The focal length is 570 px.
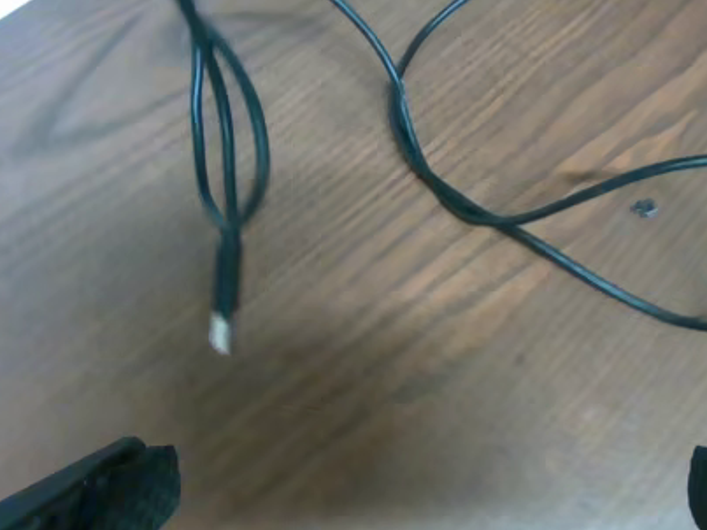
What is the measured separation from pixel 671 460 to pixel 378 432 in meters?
0.117

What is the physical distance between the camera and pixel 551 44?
303mm

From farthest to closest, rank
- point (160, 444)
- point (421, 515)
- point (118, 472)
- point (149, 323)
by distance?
1. point (149, 323)
2. point (160, 444)
3. point (421, 515)
4. point (118, 472)

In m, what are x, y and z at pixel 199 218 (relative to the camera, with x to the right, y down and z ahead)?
(-0.074, -0.023, 0.293)

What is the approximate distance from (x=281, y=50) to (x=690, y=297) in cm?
25.3

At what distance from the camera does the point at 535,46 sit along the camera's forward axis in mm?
304

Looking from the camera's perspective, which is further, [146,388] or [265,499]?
[146,388]

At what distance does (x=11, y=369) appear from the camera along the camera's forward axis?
27.6 centimetres

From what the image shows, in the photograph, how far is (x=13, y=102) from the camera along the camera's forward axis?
0.347 metres

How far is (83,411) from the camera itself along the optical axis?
261 millimetres

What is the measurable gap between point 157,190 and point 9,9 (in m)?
0.176

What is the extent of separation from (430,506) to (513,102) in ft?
0.658

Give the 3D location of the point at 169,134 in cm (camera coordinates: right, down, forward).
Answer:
(-9.6, -6.9, 31.9)

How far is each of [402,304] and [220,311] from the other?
83 millimetres

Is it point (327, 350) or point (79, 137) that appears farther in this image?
point (79, 137)

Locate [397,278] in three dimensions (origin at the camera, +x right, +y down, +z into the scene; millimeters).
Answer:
(21, 6, 261)

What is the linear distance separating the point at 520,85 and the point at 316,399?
191 millimetres

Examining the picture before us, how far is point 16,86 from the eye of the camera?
0.352 meters

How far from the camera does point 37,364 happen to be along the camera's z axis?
0.274 metres

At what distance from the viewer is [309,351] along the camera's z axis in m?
0.253

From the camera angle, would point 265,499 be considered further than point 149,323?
No

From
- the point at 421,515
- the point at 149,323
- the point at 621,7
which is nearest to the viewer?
the point at 421,515

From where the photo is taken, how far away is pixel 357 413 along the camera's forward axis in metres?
0.238
